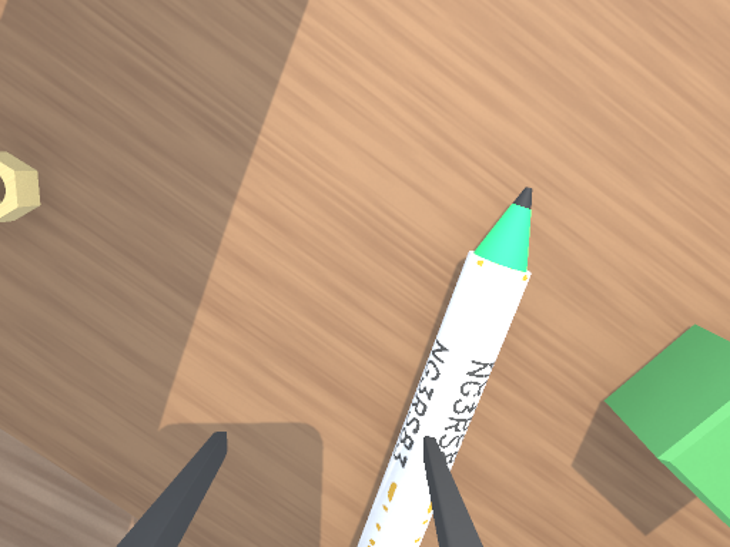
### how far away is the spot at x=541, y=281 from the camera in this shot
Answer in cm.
13 cm

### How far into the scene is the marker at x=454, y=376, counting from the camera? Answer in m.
0.12 m

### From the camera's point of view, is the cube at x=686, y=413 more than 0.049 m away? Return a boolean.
true

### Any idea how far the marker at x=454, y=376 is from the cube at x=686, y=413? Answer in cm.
5 cm

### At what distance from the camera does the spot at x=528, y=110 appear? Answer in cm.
12 cm

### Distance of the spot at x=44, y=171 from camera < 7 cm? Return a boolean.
false

